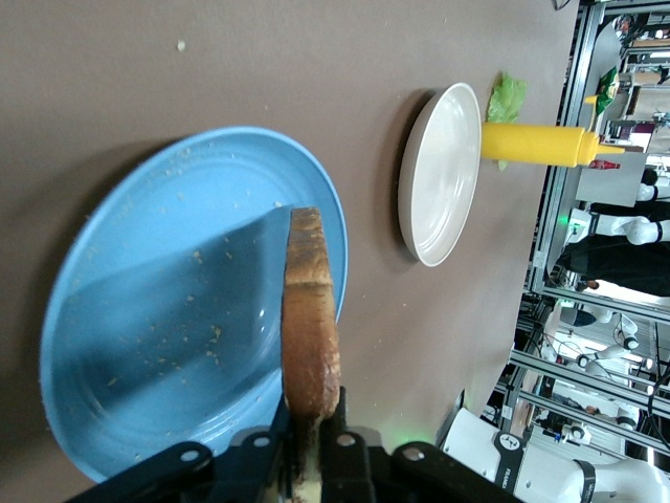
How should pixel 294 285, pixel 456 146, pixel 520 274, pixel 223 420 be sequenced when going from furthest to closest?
1. pixel 520 274
2. pixel 456 146
3. pixel 223 420
4. pixel 294 285

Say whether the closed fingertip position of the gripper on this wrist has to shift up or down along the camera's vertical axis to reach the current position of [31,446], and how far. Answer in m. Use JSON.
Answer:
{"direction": "down", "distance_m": 0.021}

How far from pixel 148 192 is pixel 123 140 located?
0.083 feet

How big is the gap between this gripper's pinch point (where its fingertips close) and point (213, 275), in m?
0.101

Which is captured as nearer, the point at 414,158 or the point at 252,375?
the point at 252,375

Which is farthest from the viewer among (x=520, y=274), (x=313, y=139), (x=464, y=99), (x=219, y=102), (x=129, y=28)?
(x=520, y=274)

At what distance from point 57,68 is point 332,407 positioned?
161 mm

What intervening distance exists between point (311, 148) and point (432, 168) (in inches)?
8.38

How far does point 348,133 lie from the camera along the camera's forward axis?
0.323 metres

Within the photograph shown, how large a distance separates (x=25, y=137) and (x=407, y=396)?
55.2cm

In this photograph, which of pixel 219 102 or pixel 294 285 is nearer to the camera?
pixel 294 285

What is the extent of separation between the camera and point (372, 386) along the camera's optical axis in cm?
47.1

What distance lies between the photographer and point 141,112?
184 millimetres

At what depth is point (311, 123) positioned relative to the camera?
28.2 centimetres

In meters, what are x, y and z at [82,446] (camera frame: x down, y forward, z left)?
(0.084, 0.178, 0.113)

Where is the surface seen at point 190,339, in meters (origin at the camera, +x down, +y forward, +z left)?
(0.046, 0.223, 0.082)

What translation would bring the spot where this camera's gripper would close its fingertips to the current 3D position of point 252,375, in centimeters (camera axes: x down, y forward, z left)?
(1.8, 10.8, 4.7)

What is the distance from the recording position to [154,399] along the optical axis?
21.1 centimetres

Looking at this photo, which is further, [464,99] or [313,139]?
[464,99]

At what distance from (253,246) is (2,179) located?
12.6 cm

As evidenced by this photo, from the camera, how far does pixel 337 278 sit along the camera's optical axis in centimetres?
31.3

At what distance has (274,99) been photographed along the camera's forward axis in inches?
9.80

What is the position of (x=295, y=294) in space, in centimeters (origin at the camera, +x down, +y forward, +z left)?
(1.4, 14.5, 1.5)

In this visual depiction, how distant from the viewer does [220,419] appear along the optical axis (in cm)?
25.3

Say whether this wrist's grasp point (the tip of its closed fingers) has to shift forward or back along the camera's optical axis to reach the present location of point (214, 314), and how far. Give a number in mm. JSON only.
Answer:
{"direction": "forward", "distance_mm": 69}

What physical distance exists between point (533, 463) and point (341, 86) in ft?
2.688

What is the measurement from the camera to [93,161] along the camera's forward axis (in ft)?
0.562
